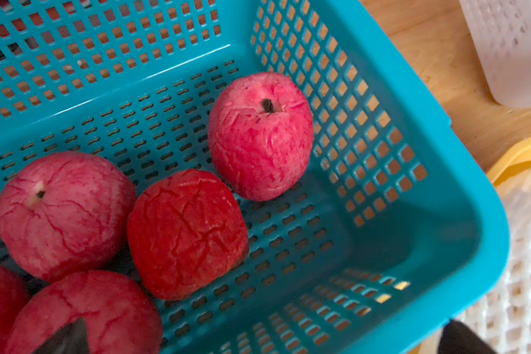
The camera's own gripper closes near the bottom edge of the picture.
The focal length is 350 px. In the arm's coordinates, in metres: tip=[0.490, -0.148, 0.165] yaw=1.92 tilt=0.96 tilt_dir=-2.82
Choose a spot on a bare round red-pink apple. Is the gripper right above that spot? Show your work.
Bare round red-pink apple: pixel (62, 207)
Where the gripper would land: (259, 340)
Gap right in the image ~ -0.103 m
Gap up in the image ~ 0.059 m
Image right, in the arm's axes = (cos(yaw), sin(yaw)) = (cos(1.92), sin(1.92)) = (-0.342, 0.940)
Image up, in the arm's axes = (-sin(yaw), cos(yaw)) = (-0.940, -0.342)
Move = gap right * image right + gap up * image up = -0.103 * (-0.342, 0.940) + 0.059 * (-0.940, -0.342) = (-0.020, -0.117) m
Goal = tip + move = (0.490, -0.148) + (-0.020, -0.117) = (0.470, -0.265) m
Length of the move = sqrt((-0.020)**2 + (-0.117)**2) = 0.119 m
Lined up (within 0.02 m)? 0.119 >= 0.02, so no
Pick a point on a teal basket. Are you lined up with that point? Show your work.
Teal basket: pixel (80, 42)
Where the gripper would land: (259, 340)
Gap right in the image ~ -0.127 m
Gap up in the image ~ 0.175 m
Image right, in the arm's axes = (cos(yaw), sin(yaw)) = (cos(1.92), sin(1.92)) = (-0.342, 0.940)
Image up, in the arm's axes = (-sin(yaw), cos(yaw)) = (-0.940, -0.342)
Move = gap right * image right + gap up * image up = -0.127 * (-0.342, 0.940) + 0.175 * (-0.940, -0.342) = (-0.121, -0.179) m
Goal = tip + move = (0.490, -0.148) + (-0.121, -0.179) = (0.369, -0.327) m
Length of the move = sqrt((-0.121)**2 + (-0.179)**2) = 0.216 m
Lined up (within 0.02 m)? 0.216 >= 0.02, so no
